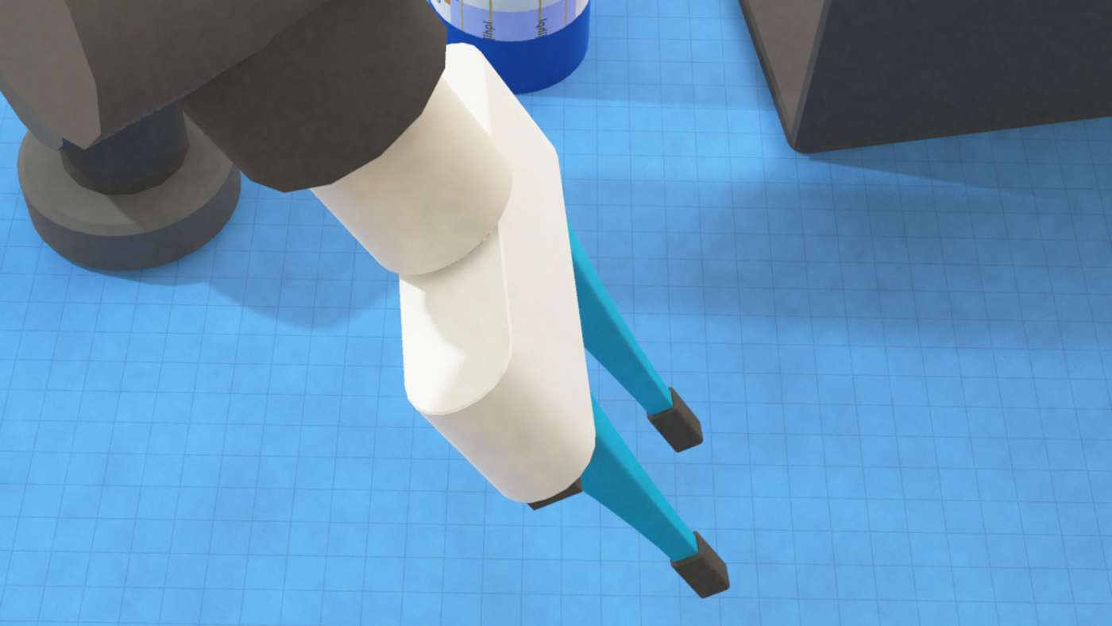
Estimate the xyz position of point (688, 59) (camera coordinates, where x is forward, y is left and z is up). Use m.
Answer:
(1.034, -0.073, 0.139)

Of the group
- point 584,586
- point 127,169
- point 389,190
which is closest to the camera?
point 389,190

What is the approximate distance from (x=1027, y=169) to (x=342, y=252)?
0.36 meters

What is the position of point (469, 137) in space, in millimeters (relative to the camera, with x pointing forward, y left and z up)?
(481, 22, 45)

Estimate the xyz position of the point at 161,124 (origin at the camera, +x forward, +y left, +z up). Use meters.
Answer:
(0.899, 0.189, 0.090)

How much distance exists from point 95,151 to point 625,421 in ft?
0.93

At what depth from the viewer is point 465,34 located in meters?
0.99

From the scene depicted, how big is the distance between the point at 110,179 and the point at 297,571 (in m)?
0.22

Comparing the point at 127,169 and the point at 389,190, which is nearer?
the point at 389,190

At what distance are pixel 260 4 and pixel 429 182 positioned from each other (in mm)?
82

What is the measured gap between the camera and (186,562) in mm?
836

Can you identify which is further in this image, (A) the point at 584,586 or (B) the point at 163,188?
(B) the point at 163,188

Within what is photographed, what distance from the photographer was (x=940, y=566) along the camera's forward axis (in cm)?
84.3

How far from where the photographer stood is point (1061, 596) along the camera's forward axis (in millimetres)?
834

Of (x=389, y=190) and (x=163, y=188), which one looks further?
(x=163, y=188)

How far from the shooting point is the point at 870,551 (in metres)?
0.85

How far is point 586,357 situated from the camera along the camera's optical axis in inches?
35.77

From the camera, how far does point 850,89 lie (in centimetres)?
94.7

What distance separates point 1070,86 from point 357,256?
381 millimetres

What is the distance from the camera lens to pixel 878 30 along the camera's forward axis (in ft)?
2.98

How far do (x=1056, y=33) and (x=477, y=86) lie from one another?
49.4 centimetres

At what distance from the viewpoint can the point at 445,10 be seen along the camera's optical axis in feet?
3.24

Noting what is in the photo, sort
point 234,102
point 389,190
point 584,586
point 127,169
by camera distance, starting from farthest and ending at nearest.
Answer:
point 127,169 > point 584,586 > point 389,190 > point 234,102
